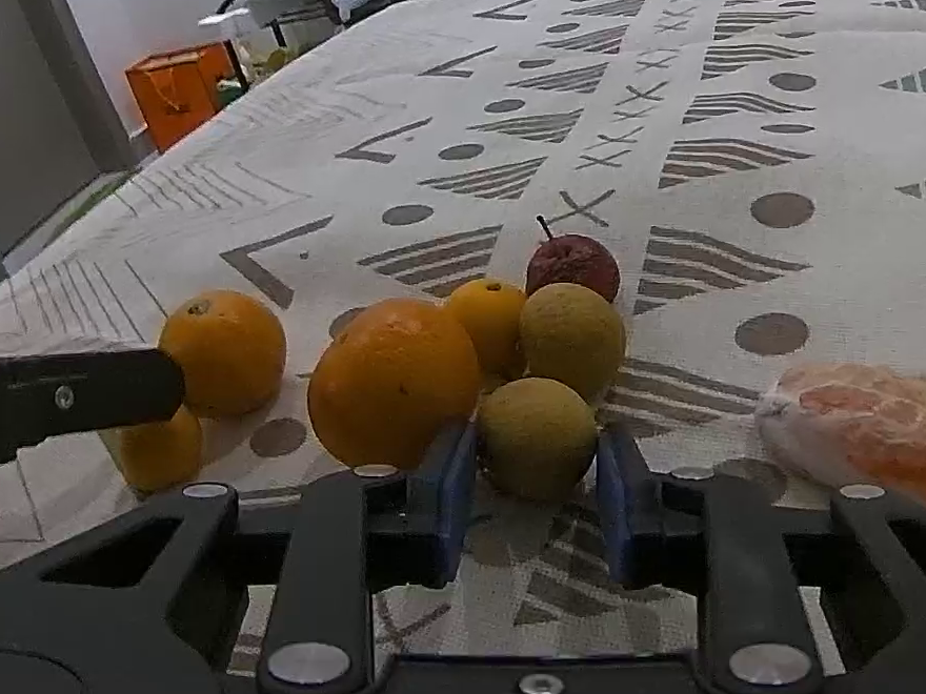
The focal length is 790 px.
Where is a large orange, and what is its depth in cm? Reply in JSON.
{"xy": [396, 382], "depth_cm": 17.2}
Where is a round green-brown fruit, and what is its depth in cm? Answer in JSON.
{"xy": [538, 436], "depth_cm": 14.2}
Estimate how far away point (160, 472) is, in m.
0.196
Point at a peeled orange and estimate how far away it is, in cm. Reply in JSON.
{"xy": [920, 440], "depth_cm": 13.7}
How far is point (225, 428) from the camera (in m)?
0.218
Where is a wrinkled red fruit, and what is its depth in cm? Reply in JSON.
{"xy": [572, 266], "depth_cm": 21.3}
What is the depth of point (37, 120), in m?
2.343
